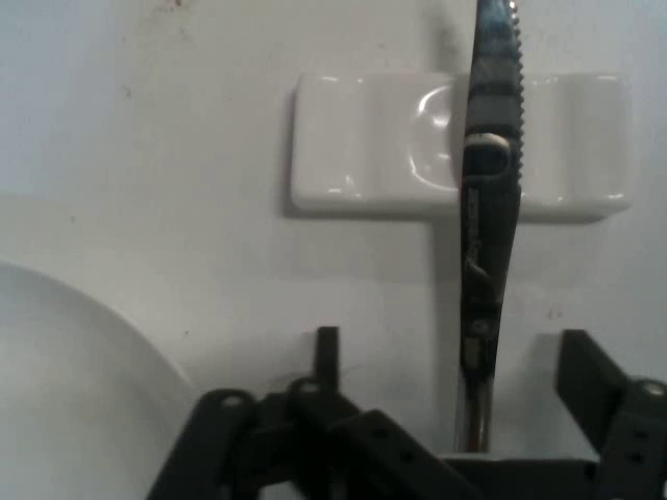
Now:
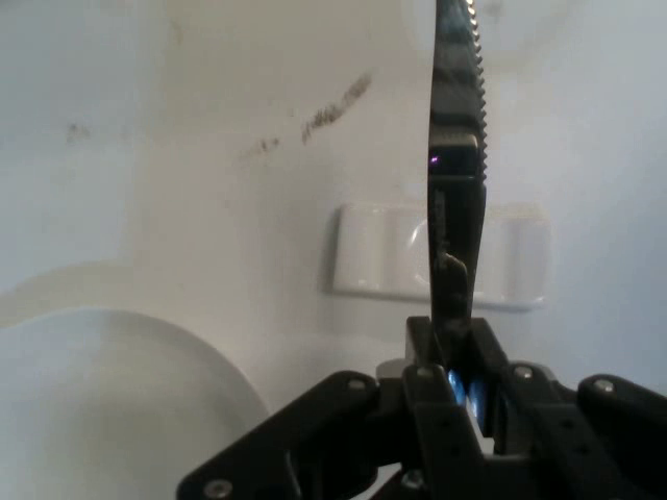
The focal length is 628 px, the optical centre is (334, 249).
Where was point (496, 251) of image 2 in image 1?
[545, 127]
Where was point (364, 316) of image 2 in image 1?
[345, 246]
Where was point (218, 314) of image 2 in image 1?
[126, 258]
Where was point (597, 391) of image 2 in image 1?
on the gripper
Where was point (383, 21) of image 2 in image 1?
out of view
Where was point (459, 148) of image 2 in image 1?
moved
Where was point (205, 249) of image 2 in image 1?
[100, 162]
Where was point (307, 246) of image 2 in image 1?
[253, 147]
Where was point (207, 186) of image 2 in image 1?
[96, 67]
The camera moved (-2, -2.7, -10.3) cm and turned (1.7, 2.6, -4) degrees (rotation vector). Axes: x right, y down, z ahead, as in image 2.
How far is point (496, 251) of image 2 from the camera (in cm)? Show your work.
Match in image 1: (545, 127)
Lens distortion: small
Corrected for the turn = (545, 127) rotated by (-1.7, -2.6, 4) degrees = (520, 162)
Disparity in y = 162 − 251 = -89 px
Pixels from centre = 162 − 249 = -87 px
Depth = (focal length × move down − pixels from centre × move ahead) / disparity = (628 × (-2.7) − (-87) × (-10.3)) / (-89) = (-1695.6 − 896.1) / (-89) = -2591.7 / (-89) = 29.1 cm
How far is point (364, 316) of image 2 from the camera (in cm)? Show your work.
Match in image 1: (345, 246)
Lens distortion: small
Corrected for the turn = (345, 246) rotated by (-1.7, -2.6, 4) degrees = (316, 264)
Disparity in y = 264 − 316 = -52 px
Pixels from centre = 264 − 249 = 15 px
Depth = (focal length × move down − pixels from centre × move ahead) / disparity = (628 × (-2.7) − 15 × (-10.3)) / (-52) = (-1695.6 − (-154.5)) / (-52) = -1541.1 / (-52) = 29.6 cm
